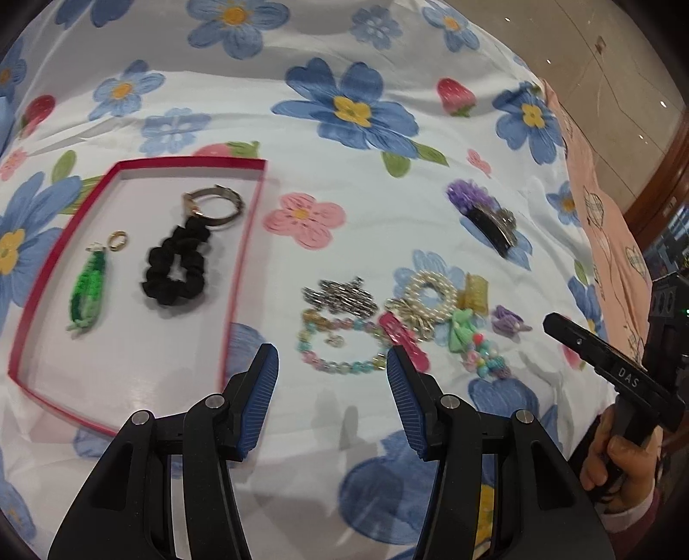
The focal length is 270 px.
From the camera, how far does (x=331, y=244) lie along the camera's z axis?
0.833 feet

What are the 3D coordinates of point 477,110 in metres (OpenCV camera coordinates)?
(0.360, -0.427, 0.483)

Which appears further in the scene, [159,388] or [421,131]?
[421,131]

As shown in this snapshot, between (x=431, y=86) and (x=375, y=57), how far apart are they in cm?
15.0

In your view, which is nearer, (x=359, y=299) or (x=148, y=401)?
(x=148, y=401)

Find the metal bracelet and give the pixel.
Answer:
(220, 204)

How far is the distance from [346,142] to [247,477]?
0.411 m

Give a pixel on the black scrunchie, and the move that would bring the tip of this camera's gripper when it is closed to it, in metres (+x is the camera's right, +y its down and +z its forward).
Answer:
(176,267), offset (-0.126, -0.048, 0.059)

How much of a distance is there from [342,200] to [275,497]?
284mm

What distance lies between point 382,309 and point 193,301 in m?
0.157

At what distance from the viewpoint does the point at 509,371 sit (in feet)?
0.667

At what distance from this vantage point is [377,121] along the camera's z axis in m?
0.432

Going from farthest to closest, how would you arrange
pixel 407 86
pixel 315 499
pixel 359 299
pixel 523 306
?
1. pixel 407 86
2. pixel 523 306
3. pixel 359 299
4. pixel 315 499

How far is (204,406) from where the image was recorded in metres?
0.071

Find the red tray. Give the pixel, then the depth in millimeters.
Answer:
(193, 330), 177 millimeters

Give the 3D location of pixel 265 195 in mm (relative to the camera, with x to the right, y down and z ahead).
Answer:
(-72, -96, 273)

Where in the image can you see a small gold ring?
(116, 240)

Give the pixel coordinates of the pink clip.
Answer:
(405, 340)

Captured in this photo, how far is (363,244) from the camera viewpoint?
0.865 feet

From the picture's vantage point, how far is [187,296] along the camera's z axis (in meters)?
0.179

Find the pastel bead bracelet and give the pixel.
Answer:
(339, 344)

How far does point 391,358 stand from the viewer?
4.40 inches

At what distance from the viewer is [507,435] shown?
0.197 feet
